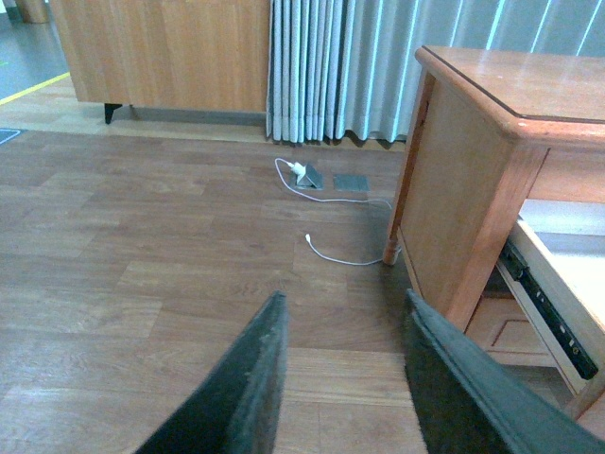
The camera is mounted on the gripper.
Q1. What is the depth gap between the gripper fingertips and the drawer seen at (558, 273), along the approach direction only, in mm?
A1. 225 millimeters

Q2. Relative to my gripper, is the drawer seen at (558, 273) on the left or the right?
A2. right

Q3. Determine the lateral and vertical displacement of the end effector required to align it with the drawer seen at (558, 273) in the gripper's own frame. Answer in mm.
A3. right 247 millimeters / down 153 millimeters

